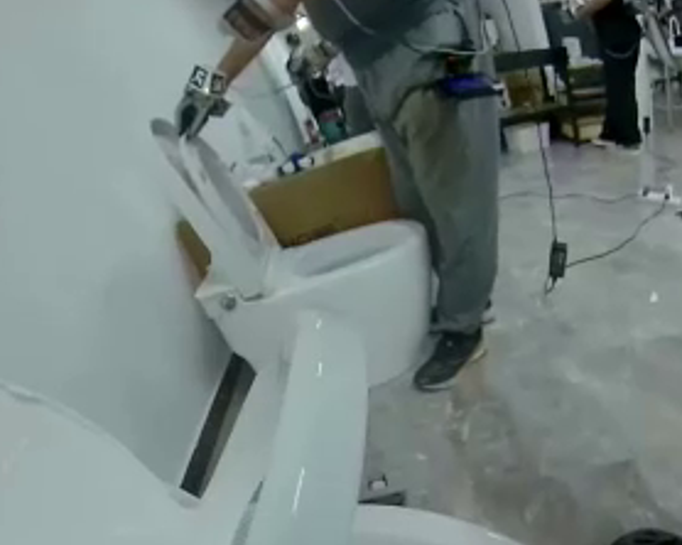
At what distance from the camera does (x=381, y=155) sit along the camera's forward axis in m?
1.267

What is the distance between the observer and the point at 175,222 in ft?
4.454

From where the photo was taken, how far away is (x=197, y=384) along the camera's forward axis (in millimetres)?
1159

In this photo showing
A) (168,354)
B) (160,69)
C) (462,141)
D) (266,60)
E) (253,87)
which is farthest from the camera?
(266,60)

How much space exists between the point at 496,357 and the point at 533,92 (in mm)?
3249

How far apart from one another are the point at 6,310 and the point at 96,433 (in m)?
0.447

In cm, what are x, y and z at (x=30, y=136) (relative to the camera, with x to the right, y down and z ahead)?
(-75.0, -41.0, 78.2)

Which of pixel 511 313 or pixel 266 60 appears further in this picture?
pixel 266 60

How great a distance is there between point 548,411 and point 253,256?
89.5 cm

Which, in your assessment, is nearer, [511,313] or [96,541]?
[96,541]

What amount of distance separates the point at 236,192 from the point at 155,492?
0.932 metres

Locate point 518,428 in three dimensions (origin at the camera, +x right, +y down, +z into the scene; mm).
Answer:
(483, 377, 893)

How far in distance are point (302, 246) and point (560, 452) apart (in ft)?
3.223

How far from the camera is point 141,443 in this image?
0.797 meters

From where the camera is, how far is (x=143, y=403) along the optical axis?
0.865 meters

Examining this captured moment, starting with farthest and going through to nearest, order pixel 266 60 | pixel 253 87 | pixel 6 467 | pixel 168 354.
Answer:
pixel 266 60 > pixel 253 87 > pixel 168 354 > pixel 6 467

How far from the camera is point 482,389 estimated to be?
105.4 cm

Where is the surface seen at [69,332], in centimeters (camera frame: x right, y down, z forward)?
(-61.8, 10.2, 71.5)

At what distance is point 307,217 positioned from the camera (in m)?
1.329

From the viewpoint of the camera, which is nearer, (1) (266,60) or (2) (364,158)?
(2) (364,158)

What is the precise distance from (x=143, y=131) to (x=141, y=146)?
88mm

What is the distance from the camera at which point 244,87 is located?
3.066 metres

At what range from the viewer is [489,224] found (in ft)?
3.449
